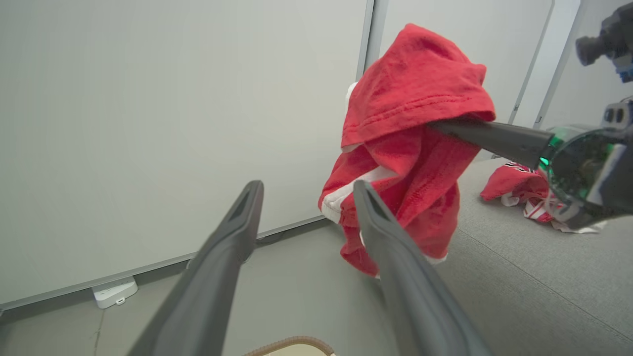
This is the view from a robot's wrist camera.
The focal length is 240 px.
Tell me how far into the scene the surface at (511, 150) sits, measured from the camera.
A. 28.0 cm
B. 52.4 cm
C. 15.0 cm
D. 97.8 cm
C
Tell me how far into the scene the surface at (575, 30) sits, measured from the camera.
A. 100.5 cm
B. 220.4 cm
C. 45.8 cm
A
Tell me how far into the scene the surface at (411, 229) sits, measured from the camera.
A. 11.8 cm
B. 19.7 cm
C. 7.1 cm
B
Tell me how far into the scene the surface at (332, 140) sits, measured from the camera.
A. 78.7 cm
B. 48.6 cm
A
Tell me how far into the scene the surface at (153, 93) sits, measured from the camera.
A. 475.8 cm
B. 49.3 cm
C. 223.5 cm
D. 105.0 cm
B
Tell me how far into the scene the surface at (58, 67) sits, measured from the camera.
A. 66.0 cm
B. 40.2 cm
B
